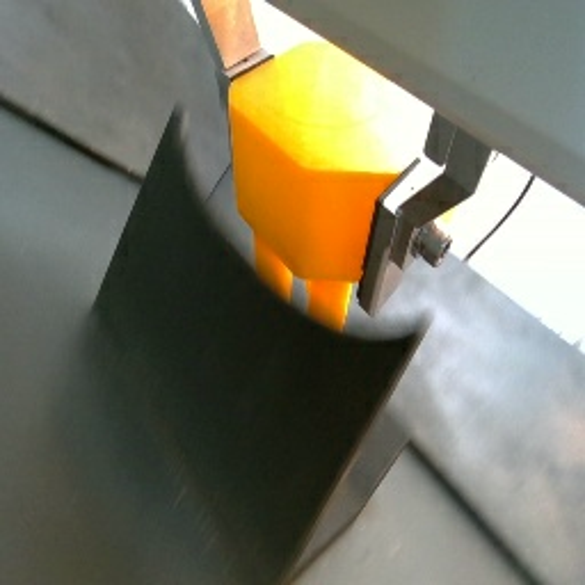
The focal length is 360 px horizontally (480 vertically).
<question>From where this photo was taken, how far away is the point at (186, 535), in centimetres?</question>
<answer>10.1 cm</answer>
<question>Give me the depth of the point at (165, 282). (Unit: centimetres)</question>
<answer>13.9 cm</answer>
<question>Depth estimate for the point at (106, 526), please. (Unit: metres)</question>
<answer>0.089 m</answer>
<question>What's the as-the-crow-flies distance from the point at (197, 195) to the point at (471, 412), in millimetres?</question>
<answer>282 mm</answer>
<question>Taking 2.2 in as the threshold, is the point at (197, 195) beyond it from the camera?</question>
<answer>yes</answer>
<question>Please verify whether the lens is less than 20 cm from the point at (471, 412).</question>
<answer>no</answer>
